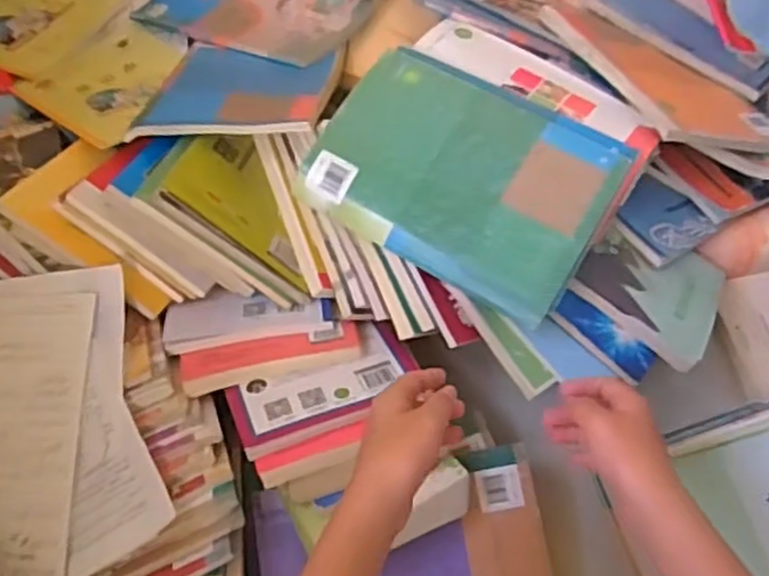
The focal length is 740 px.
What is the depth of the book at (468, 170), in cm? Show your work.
Edges: (334, 112), (589, 250)
Physical span: about 26.2 cm
Span in pixels = sqrt((589 - 334)^2 + (250 - 112)^2) = 290 px
Distance from the camera = focal length * physical span / span in pixels = 740 * 26.2 / 290 = 66.9 cm
